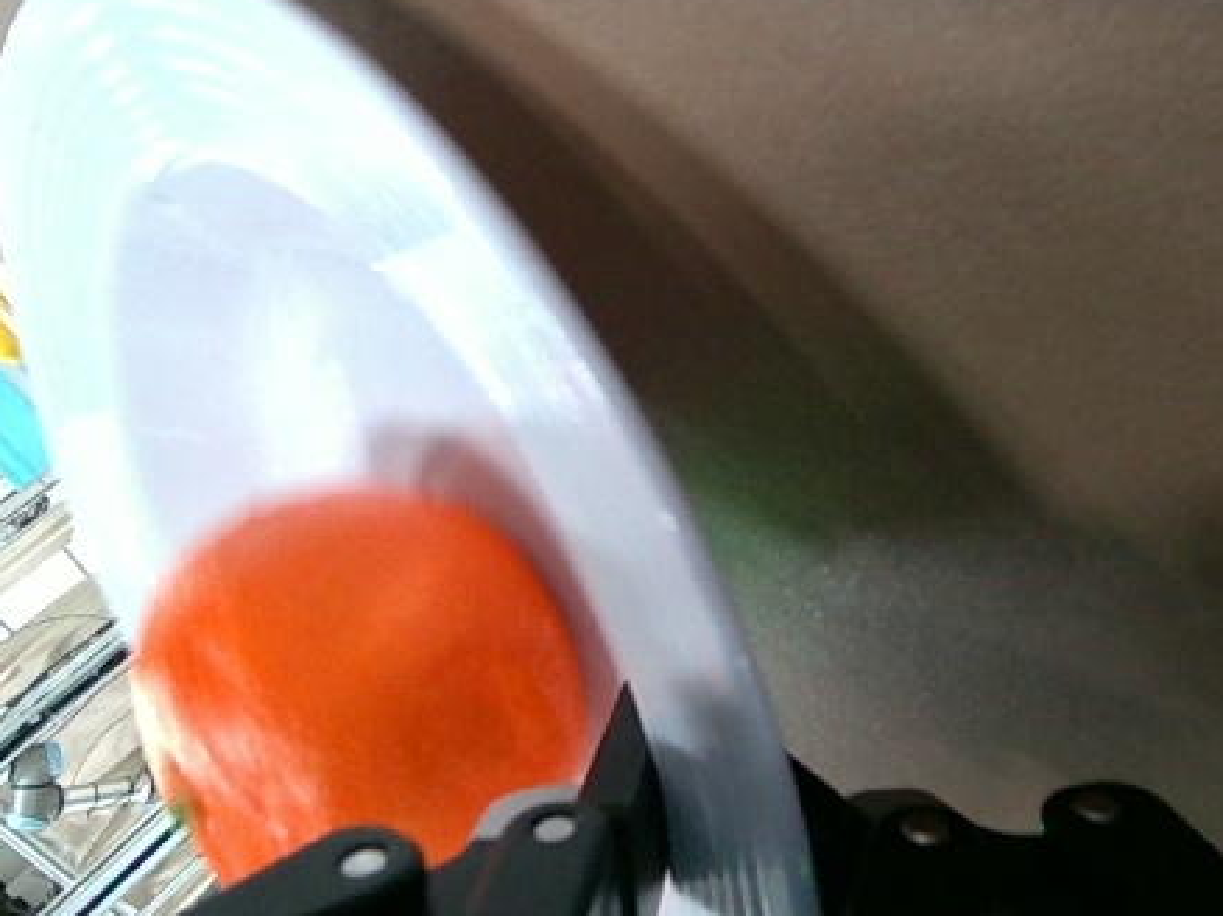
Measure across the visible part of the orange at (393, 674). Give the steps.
True span ≈ 6.7 cm
Edge pixels: (139, 714), (572, 647)
Span in the image = √((572 - 139)² + (714 - 647)²) = 438 px
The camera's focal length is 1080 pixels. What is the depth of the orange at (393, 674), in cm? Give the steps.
Depth = focal length · true span / span in the image = 1080 · 6.7 / 438 = 16.5 cm
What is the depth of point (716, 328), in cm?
12.4
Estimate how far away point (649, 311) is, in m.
0.13
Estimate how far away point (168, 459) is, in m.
0.24
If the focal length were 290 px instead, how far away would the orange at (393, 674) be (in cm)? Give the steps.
Depth = focal length · true span / span in the image = 290 · 6.7 / 438 = 4.4 cm
